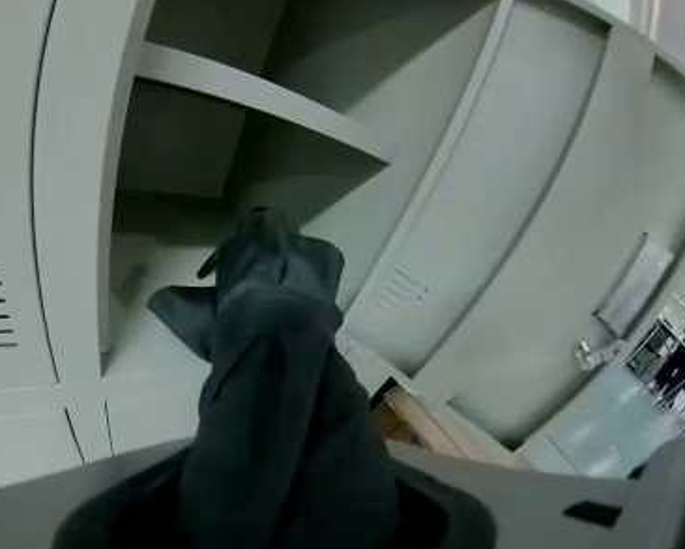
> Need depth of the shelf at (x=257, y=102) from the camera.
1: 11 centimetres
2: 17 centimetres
2
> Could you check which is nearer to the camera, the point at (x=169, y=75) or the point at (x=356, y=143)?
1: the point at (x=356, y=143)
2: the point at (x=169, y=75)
2
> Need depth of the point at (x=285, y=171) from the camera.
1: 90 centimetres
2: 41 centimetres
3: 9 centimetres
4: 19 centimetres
2
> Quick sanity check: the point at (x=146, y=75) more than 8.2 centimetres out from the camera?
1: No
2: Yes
2
